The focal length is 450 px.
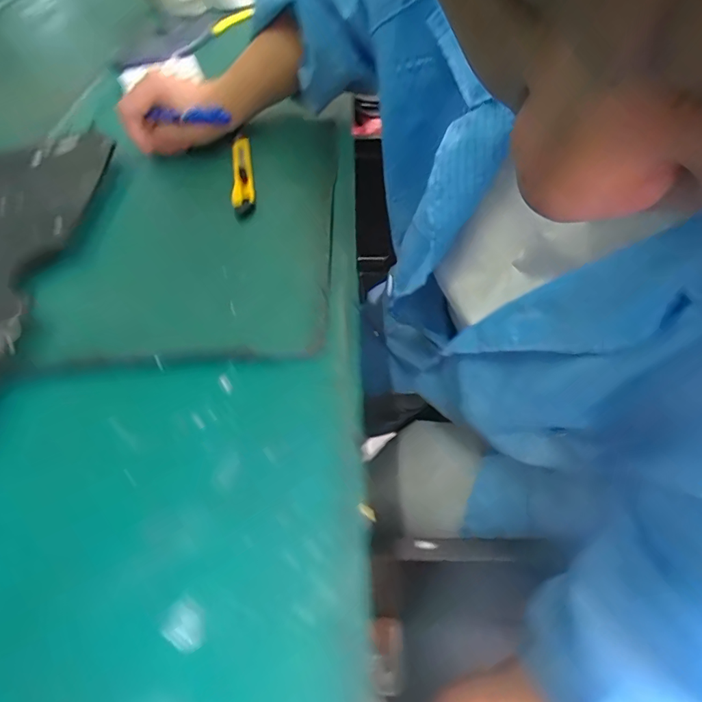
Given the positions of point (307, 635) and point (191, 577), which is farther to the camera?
point (191, 577)

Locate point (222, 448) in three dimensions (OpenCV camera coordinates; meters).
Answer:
(-0.074, 0.056, 0.260)

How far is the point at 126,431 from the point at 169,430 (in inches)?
1.02

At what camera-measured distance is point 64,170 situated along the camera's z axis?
0.490 metres

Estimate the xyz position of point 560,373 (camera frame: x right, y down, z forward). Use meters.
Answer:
(0.113, 0.012, 0.245)

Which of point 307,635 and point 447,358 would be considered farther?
point 447,358

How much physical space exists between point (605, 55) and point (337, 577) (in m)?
0.215

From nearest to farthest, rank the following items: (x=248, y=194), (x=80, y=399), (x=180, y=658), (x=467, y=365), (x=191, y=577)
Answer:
(x=180, y=658) < (x=191, y=577) < (x=80, y=399) < (x=467, y=365) < (x=248, y=194)

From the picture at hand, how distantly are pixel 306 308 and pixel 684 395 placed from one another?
0.222 m

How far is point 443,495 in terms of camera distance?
43.0cm

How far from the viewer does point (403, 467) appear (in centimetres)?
47.3

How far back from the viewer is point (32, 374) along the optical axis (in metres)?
0.296

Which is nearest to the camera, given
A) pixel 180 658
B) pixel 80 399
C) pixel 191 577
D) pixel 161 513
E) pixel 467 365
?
pixel 180 658

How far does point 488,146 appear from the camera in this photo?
0.258 m

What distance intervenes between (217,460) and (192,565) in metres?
0.056

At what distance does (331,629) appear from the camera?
0.194 metres

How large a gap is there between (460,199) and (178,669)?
0.284m

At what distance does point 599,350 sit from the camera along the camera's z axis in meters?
0.217

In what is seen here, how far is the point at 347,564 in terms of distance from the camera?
0.211 meters

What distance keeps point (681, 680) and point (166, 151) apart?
1.917 ft

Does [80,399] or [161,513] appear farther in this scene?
[80,399]

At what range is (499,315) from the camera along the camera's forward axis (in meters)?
0.290

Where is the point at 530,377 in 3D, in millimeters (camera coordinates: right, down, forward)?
(107, 16, 269)
